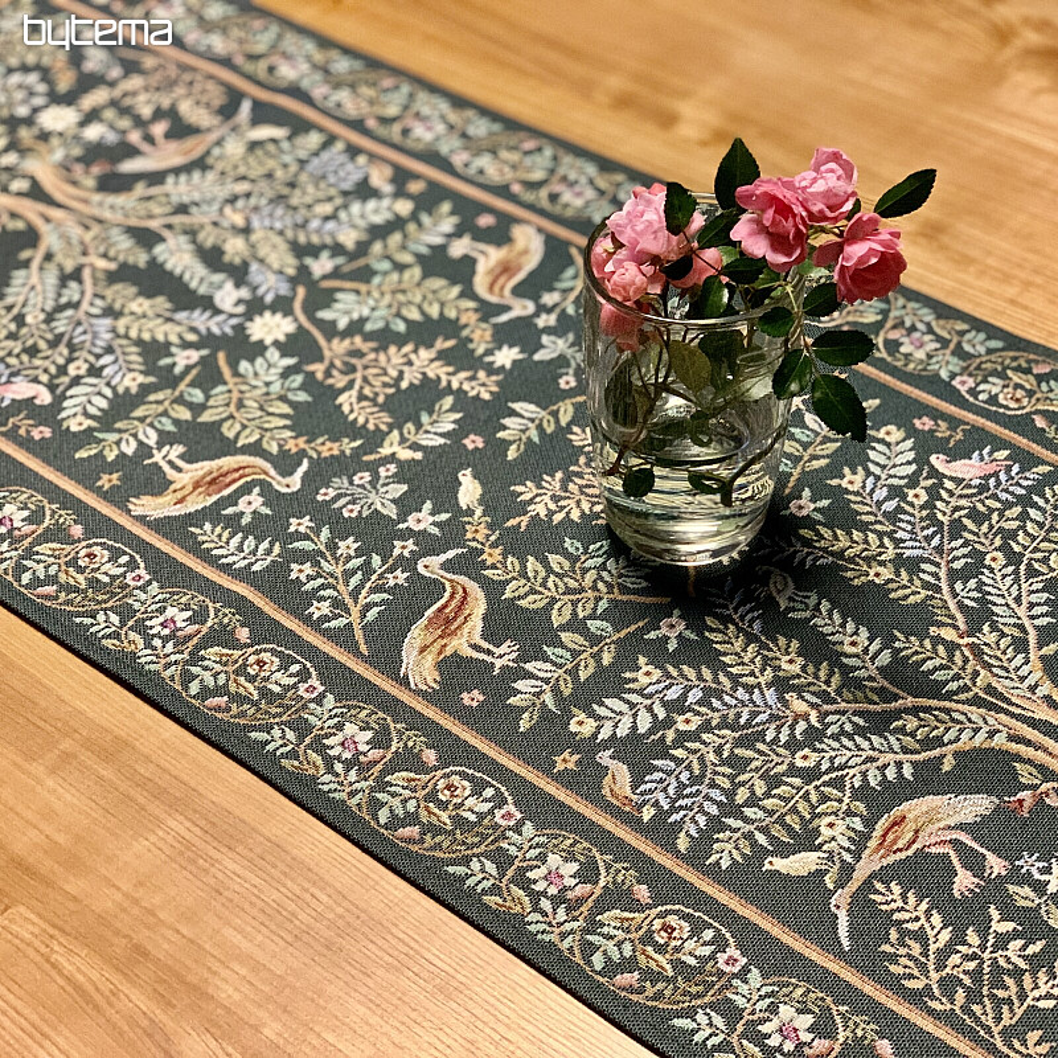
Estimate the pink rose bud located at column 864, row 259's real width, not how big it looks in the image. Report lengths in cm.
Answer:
2.5cm
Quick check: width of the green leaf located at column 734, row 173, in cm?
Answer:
1.1cm
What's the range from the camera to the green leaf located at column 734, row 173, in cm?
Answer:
60.7cm
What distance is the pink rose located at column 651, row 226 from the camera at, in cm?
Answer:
60.0cm
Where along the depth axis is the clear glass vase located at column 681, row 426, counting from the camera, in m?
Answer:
0.647m
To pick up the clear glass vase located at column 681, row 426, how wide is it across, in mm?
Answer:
64mm
